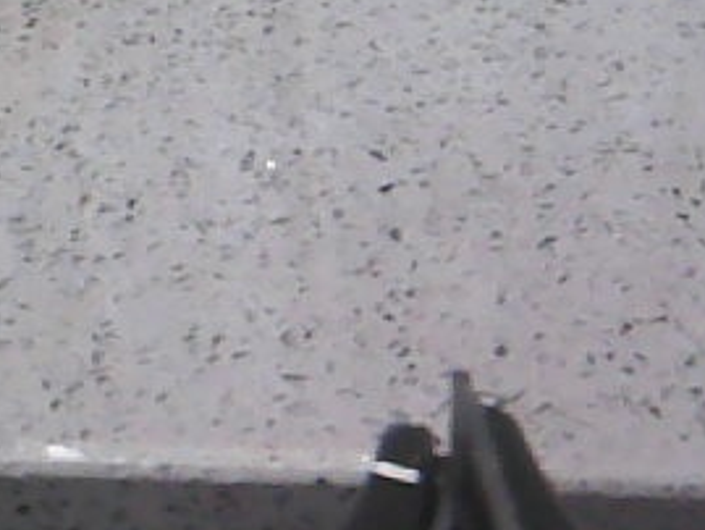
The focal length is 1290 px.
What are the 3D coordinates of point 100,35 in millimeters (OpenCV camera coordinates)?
(-47, -43, 241)

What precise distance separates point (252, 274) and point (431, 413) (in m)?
0.04

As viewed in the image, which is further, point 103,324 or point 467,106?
point 467,106

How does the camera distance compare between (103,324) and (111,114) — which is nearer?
(103,324)

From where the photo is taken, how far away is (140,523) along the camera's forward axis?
17.3 cm

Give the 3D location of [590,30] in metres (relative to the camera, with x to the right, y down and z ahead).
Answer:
(0.045, -0.044, 0.240)

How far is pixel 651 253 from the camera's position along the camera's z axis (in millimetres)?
195

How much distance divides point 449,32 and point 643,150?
4.8 centimetres

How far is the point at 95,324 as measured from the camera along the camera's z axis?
0.19 m

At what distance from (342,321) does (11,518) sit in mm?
50

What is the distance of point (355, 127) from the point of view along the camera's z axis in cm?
21.9

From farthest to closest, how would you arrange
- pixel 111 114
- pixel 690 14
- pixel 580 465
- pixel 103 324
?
1. pixel 690 14
2. pixel 111 114
3. pixel 103 324
4. pixel 580 465

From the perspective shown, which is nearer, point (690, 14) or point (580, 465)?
point (580, 465)

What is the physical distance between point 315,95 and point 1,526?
3.54 inches

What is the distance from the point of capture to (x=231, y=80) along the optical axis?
22.9 cm

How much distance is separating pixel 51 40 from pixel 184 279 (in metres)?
0.07

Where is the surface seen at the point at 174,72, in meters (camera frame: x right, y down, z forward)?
(-0.032, -0.035, 0.232)

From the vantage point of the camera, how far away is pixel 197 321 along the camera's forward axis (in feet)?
0.61

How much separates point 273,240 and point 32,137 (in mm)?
49

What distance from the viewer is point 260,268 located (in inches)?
7.64

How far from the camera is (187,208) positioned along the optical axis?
20.4cm

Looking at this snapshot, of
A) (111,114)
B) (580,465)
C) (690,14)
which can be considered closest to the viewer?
(580,465)

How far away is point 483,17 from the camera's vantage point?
0.24 m
